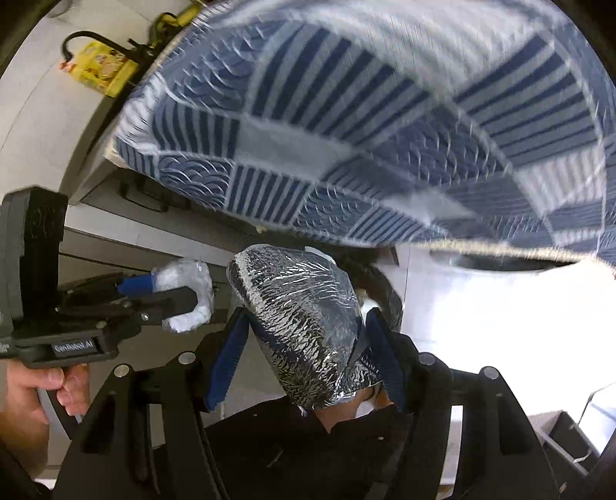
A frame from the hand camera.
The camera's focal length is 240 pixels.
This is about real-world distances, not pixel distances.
The distance separating the spot at (459, 350) and the spot at (303, 370) is roughly 35 inches.
The distance separating the spot at (241, 144) and the spot at (297, 329) is roughly 5 inches.
The distance separating the spot at (308, 84) and the spot at (343, 381) is roughly 5 inches.
The range from the camera to the spot at (297, 329) is 4 inches.
From the lens, the spot at (303, 370) is about 3 inches away.
Of the spot at (241, 144) and the spot at (410, 384), the one farther from the camera is the spot at (241, 144).
Of the spot at (308, 84) and the spot at (459, 350), the camera is farther from the spot at (459, 350).
The distance from the camera to the spot at (343, 381) is 3 inches.
